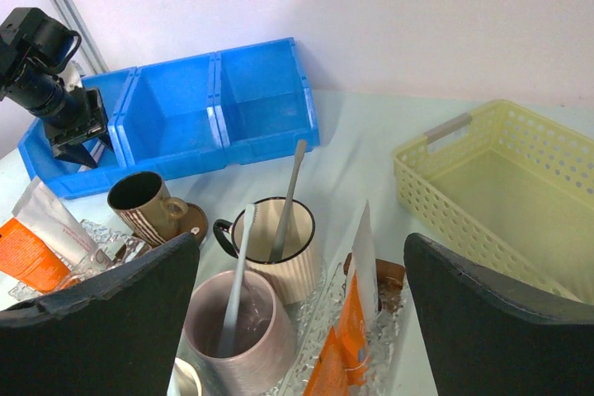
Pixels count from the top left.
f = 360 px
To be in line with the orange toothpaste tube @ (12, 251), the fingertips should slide 25.8 cm to the left.
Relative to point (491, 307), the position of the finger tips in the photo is higher.
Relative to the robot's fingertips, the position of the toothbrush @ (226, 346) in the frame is lower.
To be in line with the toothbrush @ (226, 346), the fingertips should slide 7.2 cm to the left.
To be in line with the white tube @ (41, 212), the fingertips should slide 24.3 cm to the left.
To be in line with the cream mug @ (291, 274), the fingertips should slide 0.9 cm to the left.
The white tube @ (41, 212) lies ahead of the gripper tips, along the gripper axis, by 11.8 cm.
